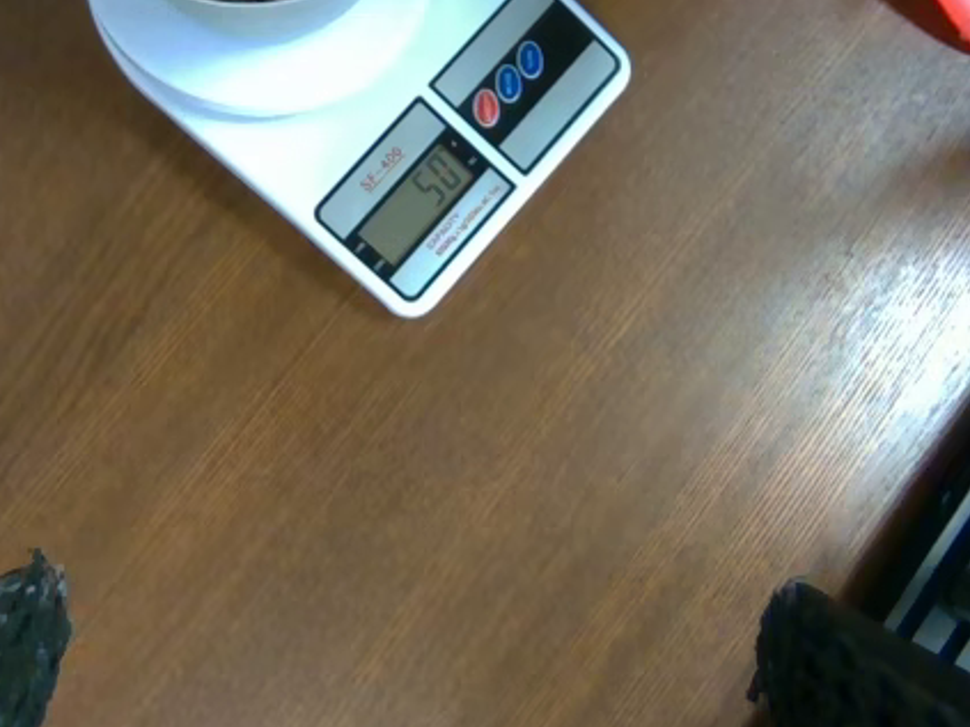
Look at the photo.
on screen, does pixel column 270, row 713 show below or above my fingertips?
Below.

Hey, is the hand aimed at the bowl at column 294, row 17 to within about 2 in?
No.

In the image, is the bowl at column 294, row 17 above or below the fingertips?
Above.

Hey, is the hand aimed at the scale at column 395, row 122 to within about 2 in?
Yes.

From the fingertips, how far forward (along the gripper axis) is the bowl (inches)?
8.6

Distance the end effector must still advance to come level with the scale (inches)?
9.8

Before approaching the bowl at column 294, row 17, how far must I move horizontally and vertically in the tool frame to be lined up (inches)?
1.8 to the left, then 2.5 up

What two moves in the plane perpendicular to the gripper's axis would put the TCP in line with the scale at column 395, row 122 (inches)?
0.5 to the left, then 0.9 up

